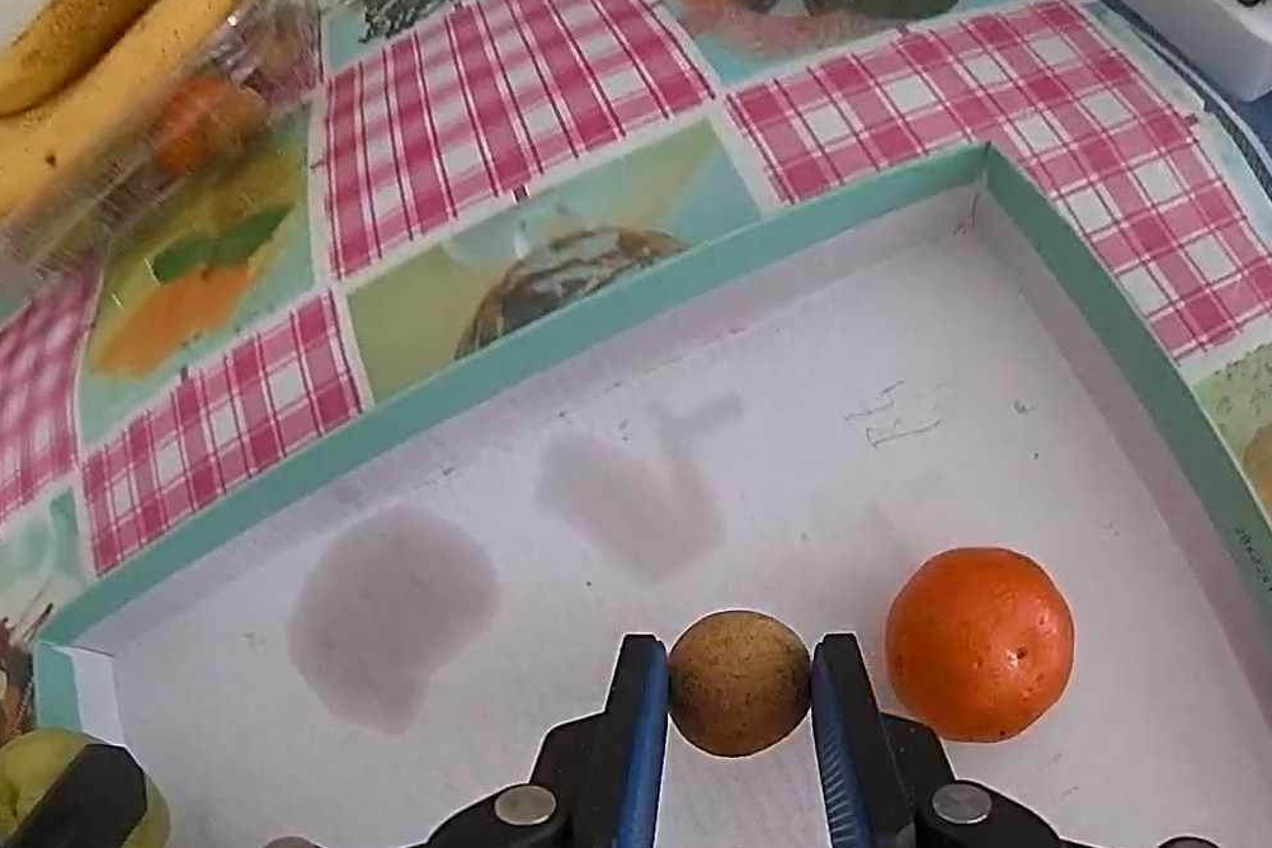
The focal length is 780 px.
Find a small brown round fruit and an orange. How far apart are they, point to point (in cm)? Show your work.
Small brown round fruit: pixel (742, 698), depth ≈ 11.9 cm
Orange: pixel (979, 644), depth ≈ 12.3 cm
Offset across the image ≈ 4.0 cm
Depth offset = 12.3 − 11.9 = 0.4 cm
Total distance = √(offset across the image² + depth offset²) = √(4.0² + 0.4²) = 4.0 cm
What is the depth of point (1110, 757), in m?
0.137
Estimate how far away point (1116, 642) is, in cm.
14.5
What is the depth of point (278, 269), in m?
0.205
